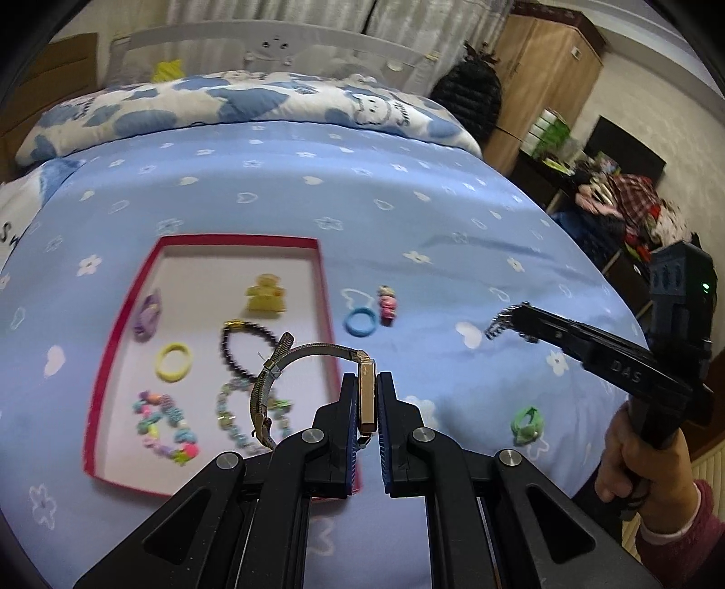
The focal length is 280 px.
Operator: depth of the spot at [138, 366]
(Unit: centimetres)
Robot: 18.8
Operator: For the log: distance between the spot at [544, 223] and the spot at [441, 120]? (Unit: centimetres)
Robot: 68.7
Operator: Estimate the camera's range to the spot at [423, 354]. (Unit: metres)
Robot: 0.291
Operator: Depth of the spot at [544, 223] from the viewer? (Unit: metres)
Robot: 0.769
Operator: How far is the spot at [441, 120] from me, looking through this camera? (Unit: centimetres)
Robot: 103.4
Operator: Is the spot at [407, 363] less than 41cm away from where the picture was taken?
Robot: Yep.
